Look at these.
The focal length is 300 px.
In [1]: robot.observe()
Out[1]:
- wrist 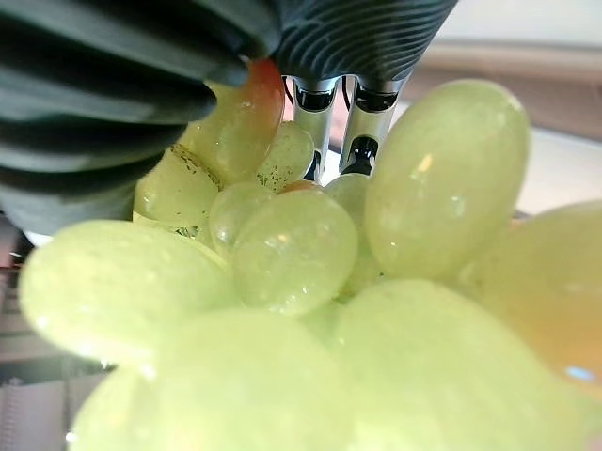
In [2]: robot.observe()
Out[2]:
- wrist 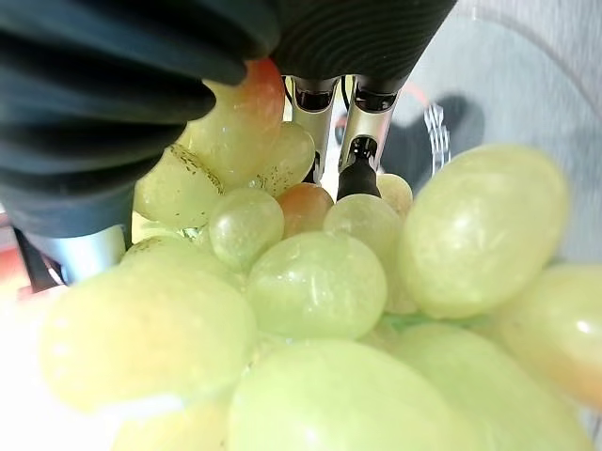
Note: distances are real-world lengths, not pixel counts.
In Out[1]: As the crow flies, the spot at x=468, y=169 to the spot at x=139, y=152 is 2 inches.
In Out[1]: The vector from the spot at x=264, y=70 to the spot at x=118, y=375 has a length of 3 inches.
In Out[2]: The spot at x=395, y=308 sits 3 inches from the camera.
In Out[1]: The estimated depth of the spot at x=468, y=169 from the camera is 2 inches.
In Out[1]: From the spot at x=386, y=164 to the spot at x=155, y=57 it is 2 inches.
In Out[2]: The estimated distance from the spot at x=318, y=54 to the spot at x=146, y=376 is 3 inches.
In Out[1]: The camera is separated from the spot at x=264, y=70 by 3 inches.
